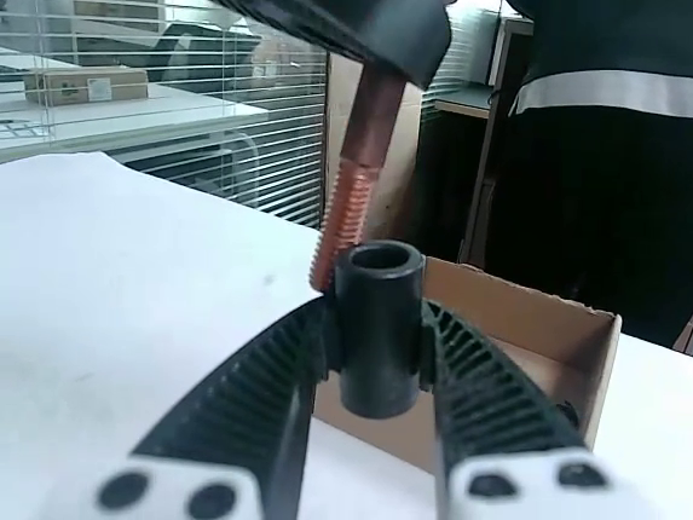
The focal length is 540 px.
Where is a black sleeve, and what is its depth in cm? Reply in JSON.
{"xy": [377, 327], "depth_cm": 13.1}
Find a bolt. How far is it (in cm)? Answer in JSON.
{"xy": [353, 182], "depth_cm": 13.0}
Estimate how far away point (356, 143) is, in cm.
12.6
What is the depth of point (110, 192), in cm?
61.4
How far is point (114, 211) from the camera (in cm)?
56.9
